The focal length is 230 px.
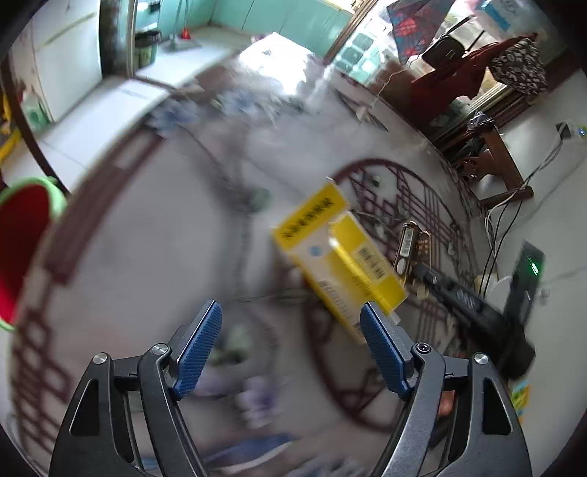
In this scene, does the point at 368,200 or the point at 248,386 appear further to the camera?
the point at 368,200

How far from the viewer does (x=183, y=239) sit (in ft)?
0.56

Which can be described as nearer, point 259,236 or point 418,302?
point 259,236

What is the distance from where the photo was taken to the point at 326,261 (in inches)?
7.34

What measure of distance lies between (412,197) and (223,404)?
1.240 ft

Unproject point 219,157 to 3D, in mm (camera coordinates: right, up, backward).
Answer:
(-71, 85, -209)

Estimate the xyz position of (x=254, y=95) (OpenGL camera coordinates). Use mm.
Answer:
(-47, 199, -260)

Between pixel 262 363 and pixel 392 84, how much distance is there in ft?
3.57

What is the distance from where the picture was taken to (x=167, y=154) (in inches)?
7.34

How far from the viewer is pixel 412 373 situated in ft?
0.21

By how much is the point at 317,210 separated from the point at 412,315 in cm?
19.5

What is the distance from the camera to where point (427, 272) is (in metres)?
0.22

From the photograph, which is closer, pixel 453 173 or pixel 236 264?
pixel 236 264

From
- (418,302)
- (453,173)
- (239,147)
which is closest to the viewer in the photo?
(239,147)

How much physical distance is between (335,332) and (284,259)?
0.09m

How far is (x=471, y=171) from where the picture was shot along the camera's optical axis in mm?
664

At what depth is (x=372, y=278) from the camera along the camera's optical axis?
0.683 ft

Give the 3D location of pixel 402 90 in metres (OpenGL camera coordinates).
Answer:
(0.493, 0.656, -0.731)

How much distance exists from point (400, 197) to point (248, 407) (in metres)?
0.33

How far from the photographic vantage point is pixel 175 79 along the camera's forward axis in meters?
0.22

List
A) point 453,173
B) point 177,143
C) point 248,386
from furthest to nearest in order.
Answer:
point 453,173 > point 177,143 > point 248,386

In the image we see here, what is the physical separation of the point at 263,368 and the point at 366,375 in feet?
0.37

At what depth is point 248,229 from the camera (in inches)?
7.80
